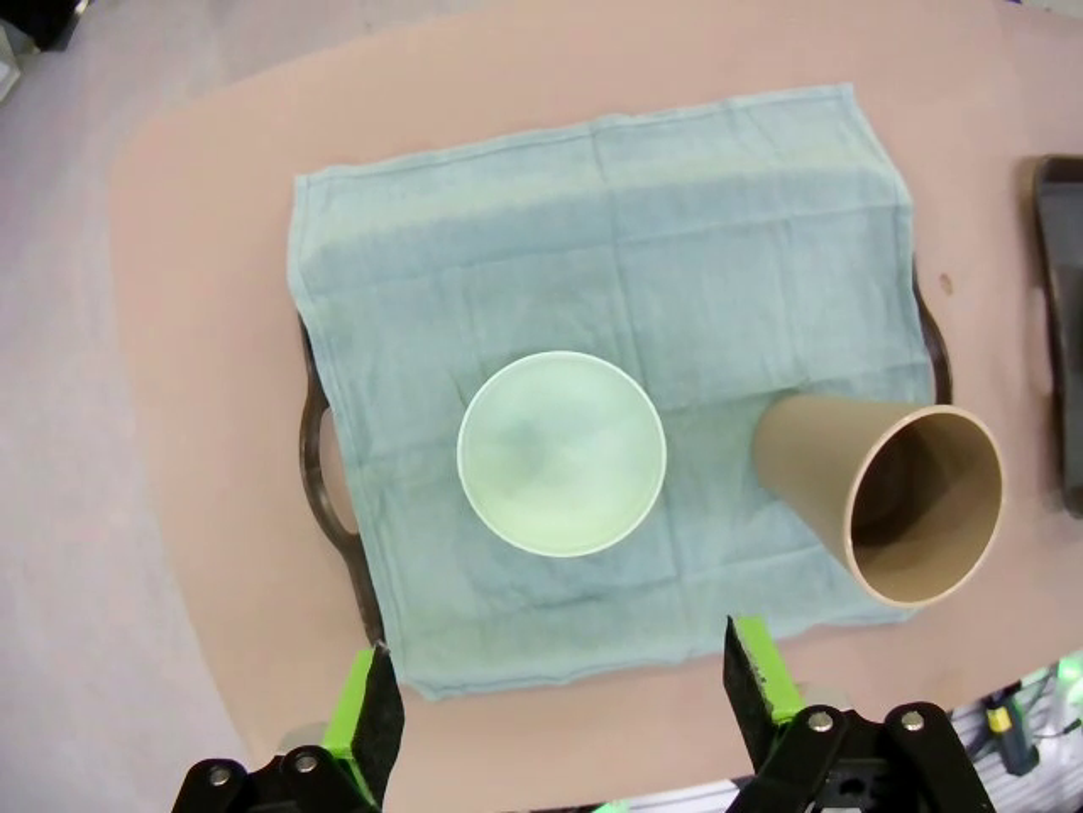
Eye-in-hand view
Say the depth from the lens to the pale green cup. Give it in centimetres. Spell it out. thirty-five centimetres
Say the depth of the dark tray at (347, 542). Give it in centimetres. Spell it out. thirty-eight centimetres
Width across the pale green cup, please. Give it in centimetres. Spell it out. twelve centimetres
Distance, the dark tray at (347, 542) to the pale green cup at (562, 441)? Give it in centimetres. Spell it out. sixteen centimetres
